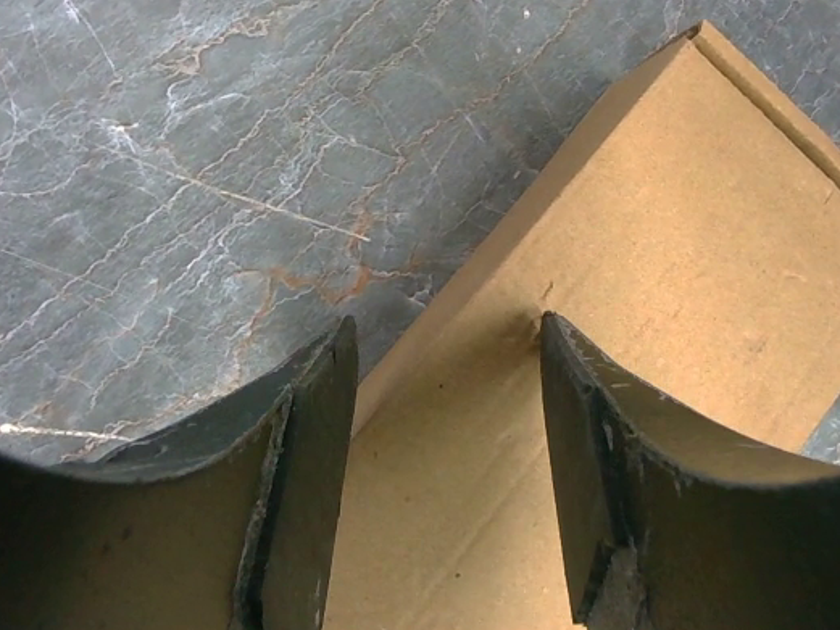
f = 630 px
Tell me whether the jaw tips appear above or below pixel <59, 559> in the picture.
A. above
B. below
A

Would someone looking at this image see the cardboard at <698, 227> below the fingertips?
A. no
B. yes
A

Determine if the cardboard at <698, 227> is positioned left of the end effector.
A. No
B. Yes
A

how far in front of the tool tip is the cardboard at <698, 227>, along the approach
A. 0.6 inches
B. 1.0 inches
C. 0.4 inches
B

